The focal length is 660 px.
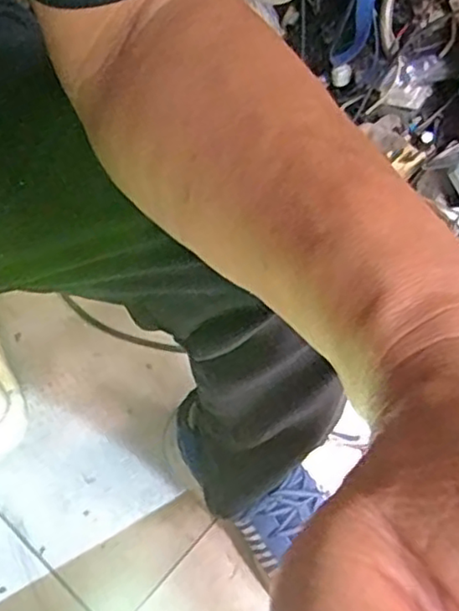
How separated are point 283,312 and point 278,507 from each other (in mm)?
480

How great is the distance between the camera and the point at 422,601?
0.102 m

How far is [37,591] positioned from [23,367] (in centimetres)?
26.4

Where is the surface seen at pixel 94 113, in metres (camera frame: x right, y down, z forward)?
(-0.060, -0.085, 0.290)

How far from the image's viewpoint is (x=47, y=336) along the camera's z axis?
0.873 meters

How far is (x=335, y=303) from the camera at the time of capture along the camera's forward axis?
17.7 centimetres

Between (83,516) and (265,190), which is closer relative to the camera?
(265,190)

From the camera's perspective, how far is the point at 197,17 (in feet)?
0.886

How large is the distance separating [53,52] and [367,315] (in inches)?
8.42

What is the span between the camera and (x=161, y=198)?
0.856ft

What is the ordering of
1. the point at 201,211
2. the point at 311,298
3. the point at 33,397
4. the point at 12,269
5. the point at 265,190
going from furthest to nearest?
the point at 33,397, the point at 12,269, the point at 201,211, the point at 265,190, the point at 311,298

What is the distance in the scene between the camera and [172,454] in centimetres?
77.3

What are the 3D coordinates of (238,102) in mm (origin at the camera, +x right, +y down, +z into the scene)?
(3, -75, 238)

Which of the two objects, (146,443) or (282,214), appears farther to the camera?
(146,443)

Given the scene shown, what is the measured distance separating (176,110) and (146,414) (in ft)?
1.949

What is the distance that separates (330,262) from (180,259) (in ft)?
0.499

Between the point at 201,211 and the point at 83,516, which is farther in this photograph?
the point at 83,516

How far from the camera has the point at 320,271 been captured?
7.25 inches

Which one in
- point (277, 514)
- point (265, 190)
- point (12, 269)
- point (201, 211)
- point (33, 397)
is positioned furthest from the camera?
point (33, 397)

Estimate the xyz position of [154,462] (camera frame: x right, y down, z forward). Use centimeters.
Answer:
(-8.6, 18.0, 77.5)

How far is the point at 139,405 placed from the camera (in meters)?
0.812

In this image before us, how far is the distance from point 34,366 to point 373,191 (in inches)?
28.35

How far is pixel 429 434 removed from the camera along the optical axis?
0.390 feet
